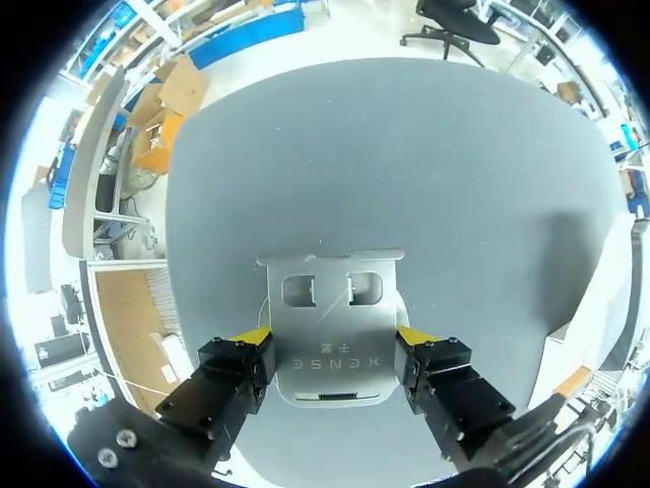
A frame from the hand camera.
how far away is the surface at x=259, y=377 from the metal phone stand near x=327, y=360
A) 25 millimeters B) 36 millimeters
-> B)
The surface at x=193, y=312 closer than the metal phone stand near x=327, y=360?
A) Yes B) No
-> B)
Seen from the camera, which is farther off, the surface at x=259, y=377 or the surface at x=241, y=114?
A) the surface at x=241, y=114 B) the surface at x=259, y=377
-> A)
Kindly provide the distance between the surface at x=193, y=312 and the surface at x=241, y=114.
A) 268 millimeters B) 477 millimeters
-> A)
